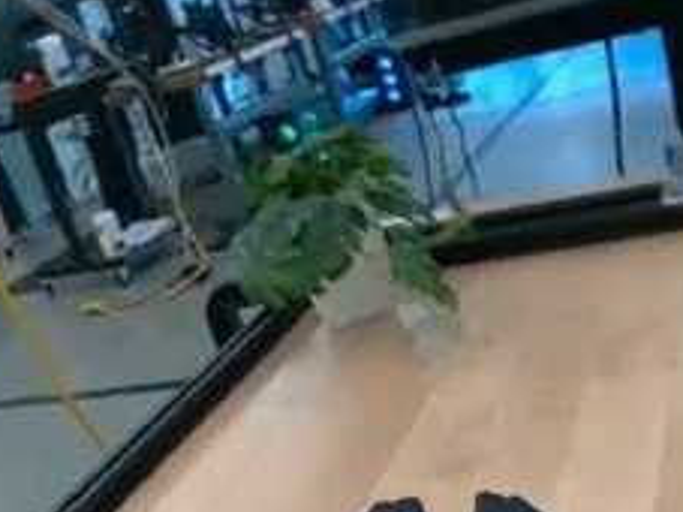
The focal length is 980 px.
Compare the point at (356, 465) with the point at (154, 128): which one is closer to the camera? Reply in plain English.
Pretty sure it's the point at (356, 465).
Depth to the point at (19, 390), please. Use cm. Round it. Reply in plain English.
It's about 349 centimeters away.
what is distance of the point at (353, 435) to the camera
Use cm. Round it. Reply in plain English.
Roughly 57 centimeters.
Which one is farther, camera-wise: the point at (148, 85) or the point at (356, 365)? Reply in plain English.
The point at (148, 85) is further away.
